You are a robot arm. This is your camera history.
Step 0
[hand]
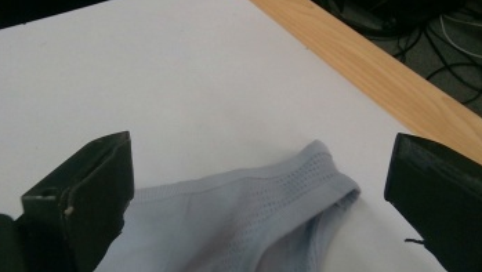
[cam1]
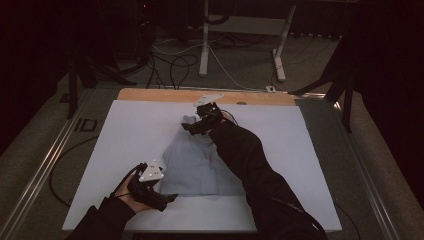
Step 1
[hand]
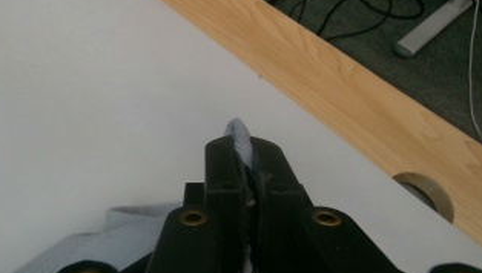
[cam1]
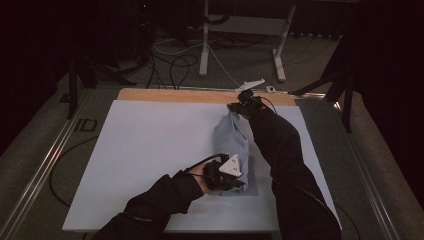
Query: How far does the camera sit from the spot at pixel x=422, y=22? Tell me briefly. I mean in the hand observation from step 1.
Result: It's 1.368m away.
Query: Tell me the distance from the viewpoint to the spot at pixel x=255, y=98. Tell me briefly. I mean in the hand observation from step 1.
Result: Estimated at 0.269m.
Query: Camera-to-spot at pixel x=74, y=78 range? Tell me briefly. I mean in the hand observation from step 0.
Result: About 0.278m from the camera.
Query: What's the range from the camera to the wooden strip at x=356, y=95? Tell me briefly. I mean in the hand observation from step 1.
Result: I'd say 0.312m.
